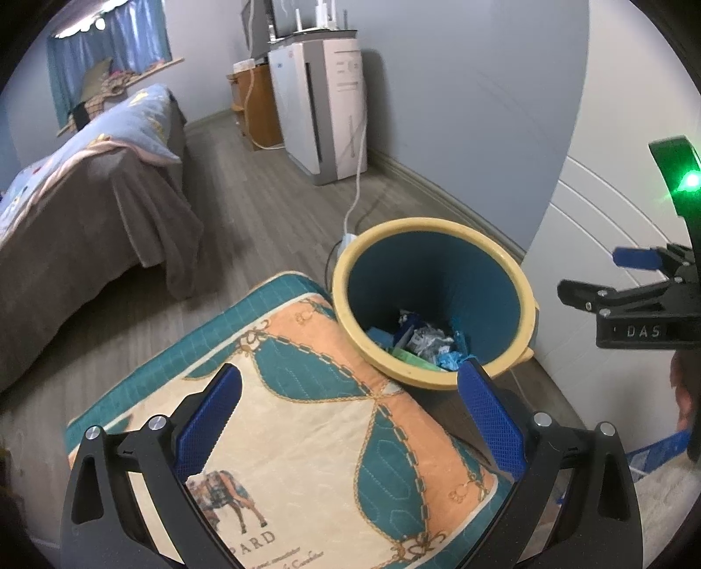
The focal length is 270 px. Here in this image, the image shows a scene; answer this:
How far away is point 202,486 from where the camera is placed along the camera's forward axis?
7.94 inches

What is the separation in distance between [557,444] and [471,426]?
466mm

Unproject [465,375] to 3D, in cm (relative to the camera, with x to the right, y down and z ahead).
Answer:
(4.6, 3.5, 9.8)

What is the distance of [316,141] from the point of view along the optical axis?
33.02 inches

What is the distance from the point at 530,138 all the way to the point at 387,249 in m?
0.440

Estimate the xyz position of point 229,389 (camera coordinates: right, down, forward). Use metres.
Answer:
(-0.045, 0.037, 0.089)

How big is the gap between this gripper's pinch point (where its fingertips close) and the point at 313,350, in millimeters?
175

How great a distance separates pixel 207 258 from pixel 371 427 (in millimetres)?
747

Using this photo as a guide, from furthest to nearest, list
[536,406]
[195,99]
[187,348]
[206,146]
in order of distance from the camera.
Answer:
[195,99]
[206,146]
[536,406]
[187,348]

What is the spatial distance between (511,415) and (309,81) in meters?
0.942

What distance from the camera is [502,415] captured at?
0.067 meters

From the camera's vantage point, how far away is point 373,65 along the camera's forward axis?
0.709 m

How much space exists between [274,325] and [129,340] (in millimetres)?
624

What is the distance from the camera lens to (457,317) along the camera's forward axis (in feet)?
1.550

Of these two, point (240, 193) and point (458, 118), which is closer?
point (458, 118)

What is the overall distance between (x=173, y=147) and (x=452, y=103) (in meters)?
1.135

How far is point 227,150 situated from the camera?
1422mm

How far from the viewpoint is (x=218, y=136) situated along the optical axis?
1.699 m

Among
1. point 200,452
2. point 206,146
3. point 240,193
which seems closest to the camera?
point 200,452

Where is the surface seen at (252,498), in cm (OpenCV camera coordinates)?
(-10.0, 21.1, 19.8)

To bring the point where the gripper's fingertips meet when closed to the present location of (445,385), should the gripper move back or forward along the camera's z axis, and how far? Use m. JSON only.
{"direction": "forward", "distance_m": 0.100}

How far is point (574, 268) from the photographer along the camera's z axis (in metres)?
0.332

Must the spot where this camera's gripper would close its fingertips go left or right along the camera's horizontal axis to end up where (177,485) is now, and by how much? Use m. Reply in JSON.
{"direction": "left", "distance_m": 0.038}

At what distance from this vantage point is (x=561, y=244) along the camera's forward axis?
0.343 meters

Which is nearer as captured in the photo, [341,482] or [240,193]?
[341,482]

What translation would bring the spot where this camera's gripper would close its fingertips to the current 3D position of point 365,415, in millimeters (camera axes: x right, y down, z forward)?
(14, 89, 114)

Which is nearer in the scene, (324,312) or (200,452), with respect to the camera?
(200,452)
